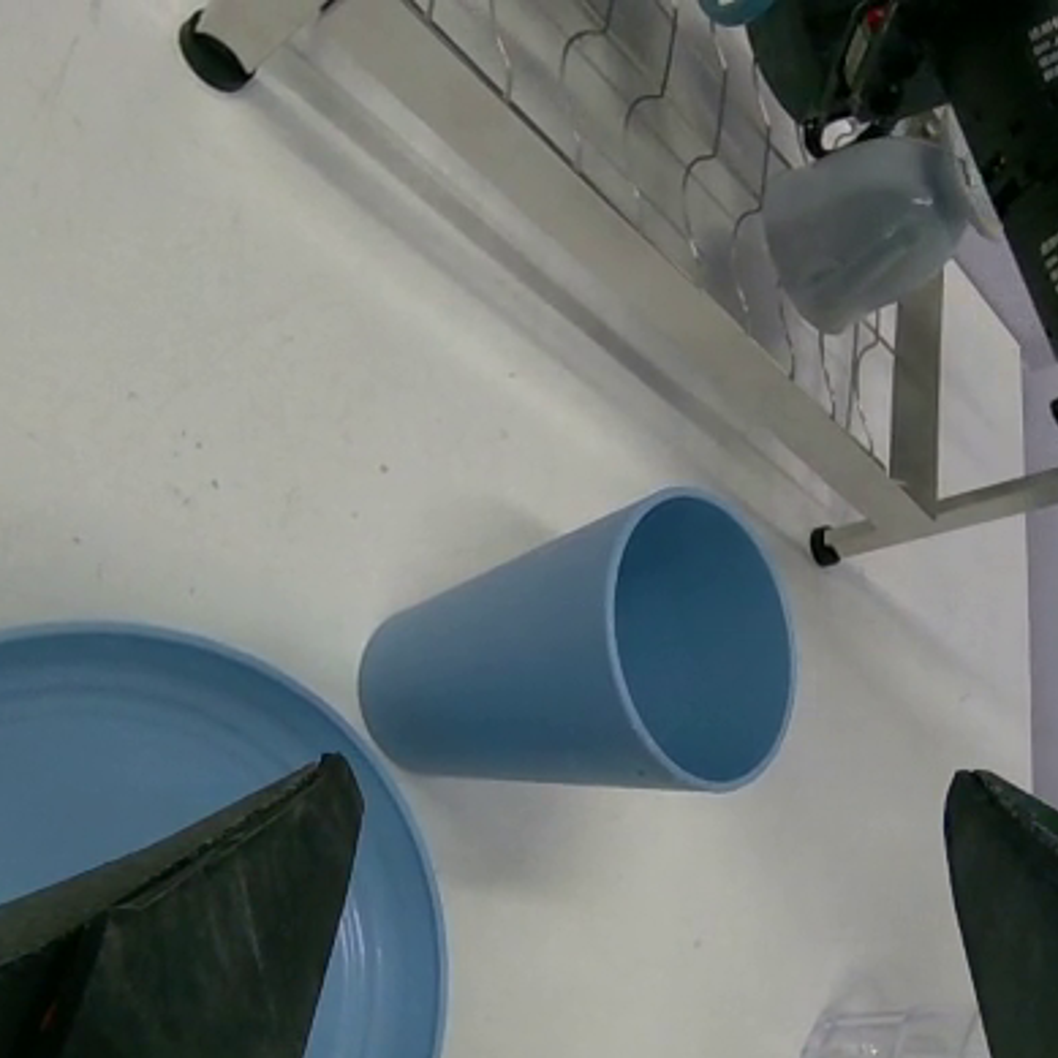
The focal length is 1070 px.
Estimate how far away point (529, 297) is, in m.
0.45
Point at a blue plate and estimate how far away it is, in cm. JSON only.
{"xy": [42, 776], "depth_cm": 27.3}
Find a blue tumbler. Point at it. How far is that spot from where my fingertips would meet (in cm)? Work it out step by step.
Where the fingertips would meet: at (647, 787), depth ~ 14.9 cm
Blue tumbler: at (599, 681), depth ~ 27.6 cm
Forward = object depth - fingertip depth = 27.6 - 14.9 = 12.7 cm
Right of the fingertips ~ -1.7 cm
Down from the fingertips ~ -1.2 cm
Distance = sqrt(forward**2 + right**2 + down**2) = sqrt(12.7**2 + (-1.7)**2 + (-1.2)**2) = 12.9 cm
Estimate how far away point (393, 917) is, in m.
0.34
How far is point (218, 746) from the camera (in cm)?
31.0
